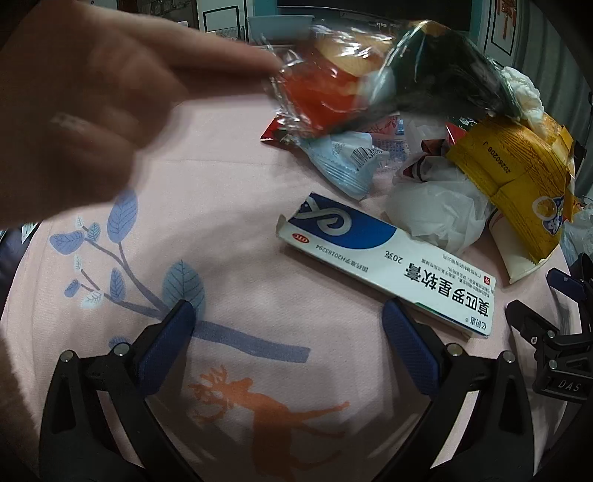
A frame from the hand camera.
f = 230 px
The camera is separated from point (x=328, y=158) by 15.3cm.
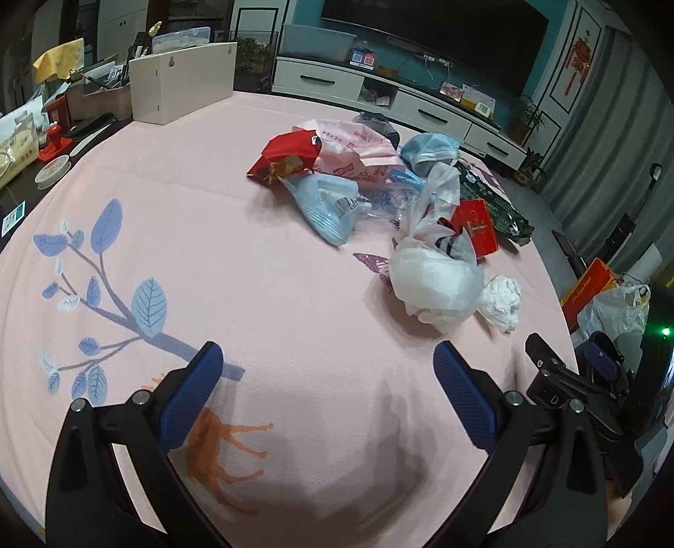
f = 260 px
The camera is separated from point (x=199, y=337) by 13.3cm.
